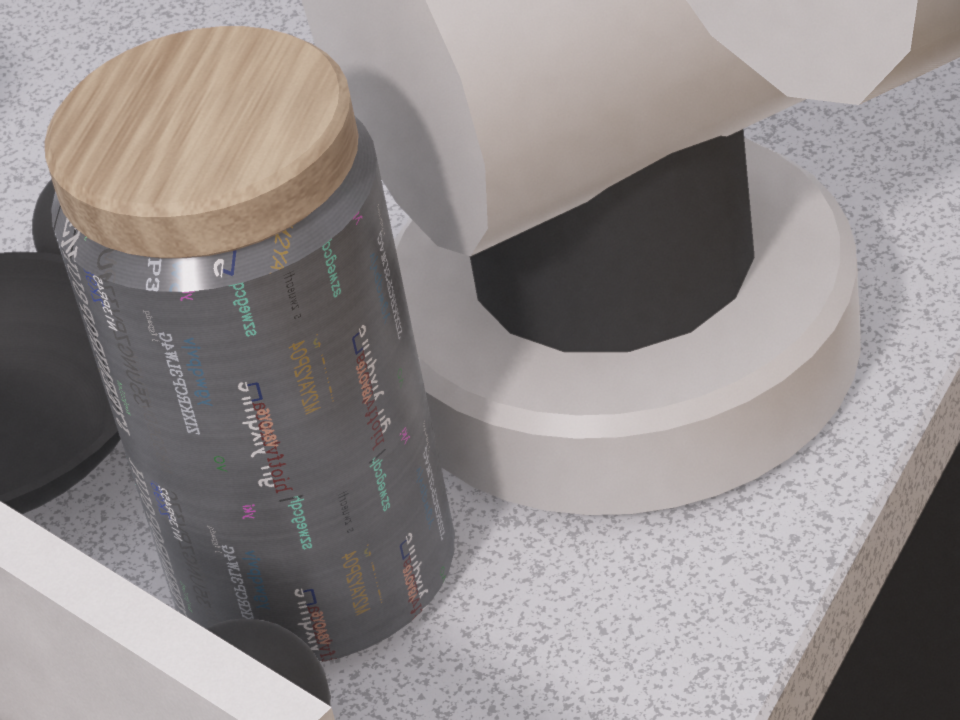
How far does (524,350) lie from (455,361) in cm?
1.8

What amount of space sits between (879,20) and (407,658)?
0.30 m

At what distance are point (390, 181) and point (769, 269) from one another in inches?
4.02

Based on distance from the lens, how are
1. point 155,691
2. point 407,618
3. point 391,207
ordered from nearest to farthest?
point 155,691, point 407,618, point 391,207

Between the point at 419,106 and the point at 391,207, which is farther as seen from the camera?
the point at 391,207

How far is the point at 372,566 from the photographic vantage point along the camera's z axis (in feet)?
2.00

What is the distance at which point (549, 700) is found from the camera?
2.005 ft

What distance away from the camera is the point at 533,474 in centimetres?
64.5

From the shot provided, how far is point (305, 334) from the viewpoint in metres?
0.56

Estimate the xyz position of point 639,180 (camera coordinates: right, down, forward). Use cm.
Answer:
(3.8, -4.3, 61.3)

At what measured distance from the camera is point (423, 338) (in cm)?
66.1

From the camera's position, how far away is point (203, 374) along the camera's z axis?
559 millimetres

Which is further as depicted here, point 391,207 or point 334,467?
point 391,207

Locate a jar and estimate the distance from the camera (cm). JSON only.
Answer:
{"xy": [253, 333], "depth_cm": 55.2}

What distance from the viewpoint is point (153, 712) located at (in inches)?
19.22

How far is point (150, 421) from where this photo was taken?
57.7cm

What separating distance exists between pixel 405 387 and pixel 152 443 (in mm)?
60

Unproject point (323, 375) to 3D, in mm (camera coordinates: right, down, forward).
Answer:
(-35, 3, 567)
